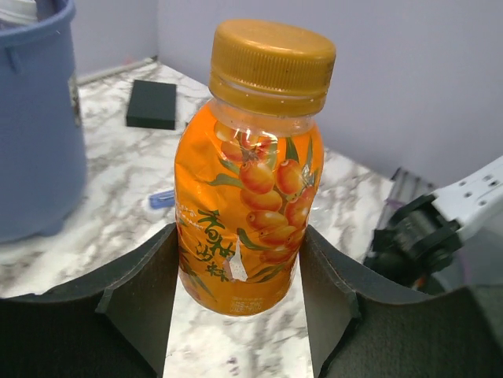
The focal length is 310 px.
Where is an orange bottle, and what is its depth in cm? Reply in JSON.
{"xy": [248, 161], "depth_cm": 9.7}
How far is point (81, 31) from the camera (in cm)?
68.2
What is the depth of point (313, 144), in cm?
10.6
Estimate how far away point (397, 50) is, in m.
0.595
